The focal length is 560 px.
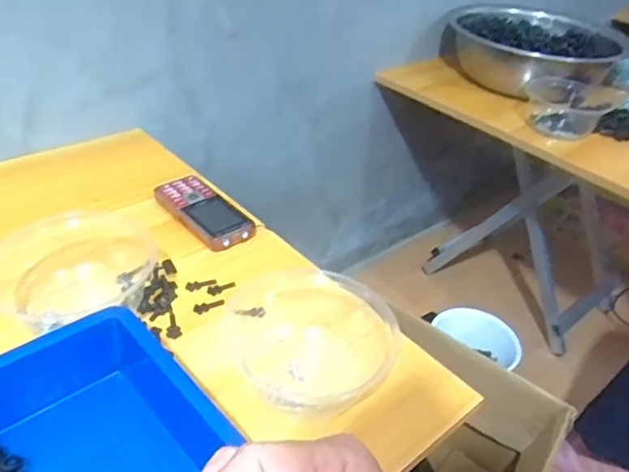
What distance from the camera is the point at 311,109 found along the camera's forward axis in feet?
3.504

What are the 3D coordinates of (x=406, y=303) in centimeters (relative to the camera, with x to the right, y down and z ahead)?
(22.8, 16.9, 140.0)

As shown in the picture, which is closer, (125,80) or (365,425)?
(365,425)

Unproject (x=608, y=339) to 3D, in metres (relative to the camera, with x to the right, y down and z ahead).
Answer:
(0.661, 0.234, 1.269)

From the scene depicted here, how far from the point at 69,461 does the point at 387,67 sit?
93.6cm

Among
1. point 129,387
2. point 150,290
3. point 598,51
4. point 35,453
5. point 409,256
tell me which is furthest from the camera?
point 409,256

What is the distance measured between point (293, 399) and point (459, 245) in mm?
999

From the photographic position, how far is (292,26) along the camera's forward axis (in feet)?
3.032

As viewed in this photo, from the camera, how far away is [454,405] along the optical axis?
46.2 cm

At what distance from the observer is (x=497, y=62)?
1034mm

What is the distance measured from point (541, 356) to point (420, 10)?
0.776 m

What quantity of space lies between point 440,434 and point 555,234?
4.842 ft

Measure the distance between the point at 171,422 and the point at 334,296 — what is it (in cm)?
18.8

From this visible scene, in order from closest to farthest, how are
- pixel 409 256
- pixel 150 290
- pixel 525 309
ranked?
pixel 150 290, pixel 525 309, pixel 409 256

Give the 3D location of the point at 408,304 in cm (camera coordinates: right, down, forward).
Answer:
(23.4, 17.1, 140.0)

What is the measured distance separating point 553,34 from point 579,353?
0.718 meters

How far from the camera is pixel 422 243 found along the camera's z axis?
153.4cm

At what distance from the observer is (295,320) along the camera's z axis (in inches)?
20.26

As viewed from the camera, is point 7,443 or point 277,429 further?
point 277,429

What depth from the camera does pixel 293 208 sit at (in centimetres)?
117.1

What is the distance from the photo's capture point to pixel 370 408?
17.79 inches

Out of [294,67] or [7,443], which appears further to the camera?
[294,67]

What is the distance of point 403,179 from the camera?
1.362m
